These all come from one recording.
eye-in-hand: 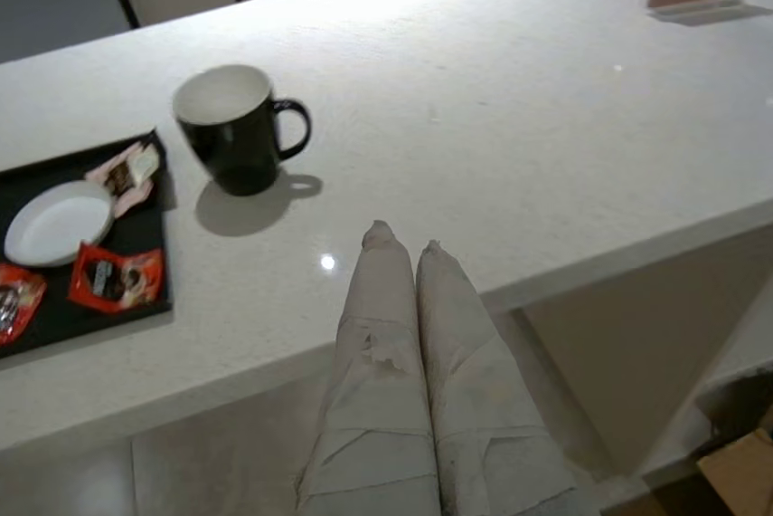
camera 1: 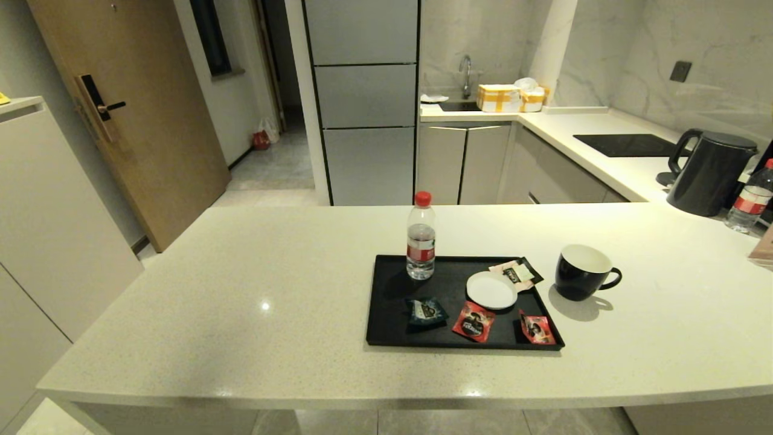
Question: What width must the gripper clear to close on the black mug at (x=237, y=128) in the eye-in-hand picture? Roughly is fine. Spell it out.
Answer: eleven centimetres

